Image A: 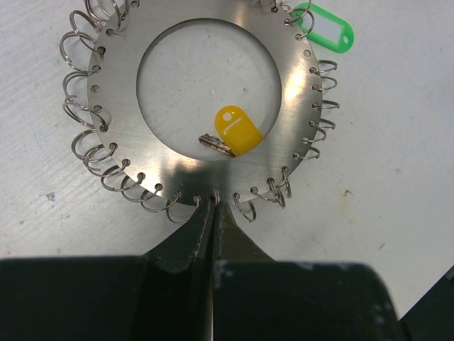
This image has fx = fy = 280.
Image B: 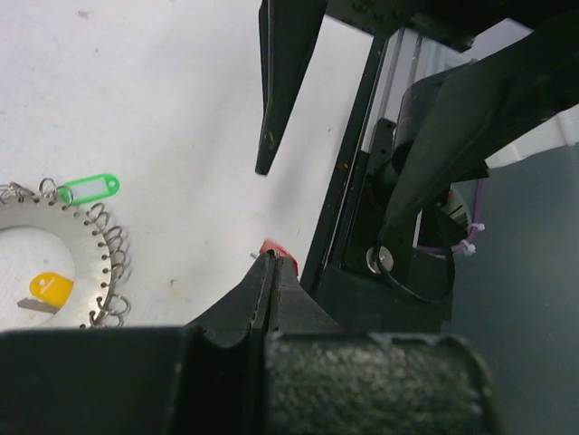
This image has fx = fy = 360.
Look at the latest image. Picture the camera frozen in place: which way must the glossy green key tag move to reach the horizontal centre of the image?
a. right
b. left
a

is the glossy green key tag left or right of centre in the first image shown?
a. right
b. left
a

